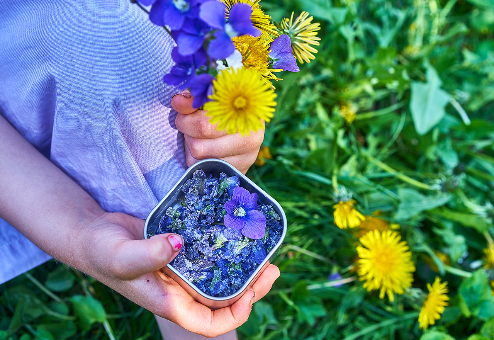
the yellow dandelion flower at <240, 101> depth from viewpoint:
21.5 centimetres
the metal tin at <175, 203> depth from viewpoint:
30.3 centimetres
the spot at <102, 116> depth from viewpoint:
31.0 centimetres
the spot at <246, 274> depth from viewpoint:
28.9 centimetres
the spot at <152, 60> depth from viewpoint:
31.5 centimetres
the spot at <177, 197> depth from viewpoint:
30.1 centimetres
